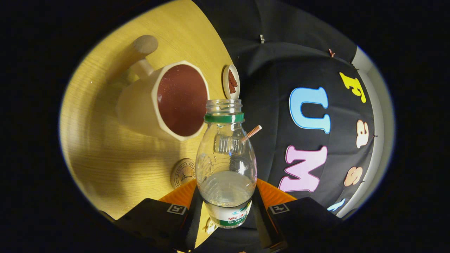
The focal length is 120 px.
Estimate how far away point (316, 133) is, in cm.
56.6
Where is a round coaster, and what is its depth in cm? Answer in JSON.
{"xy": [182, 173], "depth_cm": 21.8}
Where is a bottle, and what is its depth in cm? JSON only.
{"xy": [226, 158], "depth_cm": 8.5}
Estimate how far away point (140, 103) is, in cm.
6.2
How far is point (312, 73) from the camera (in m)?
0.595
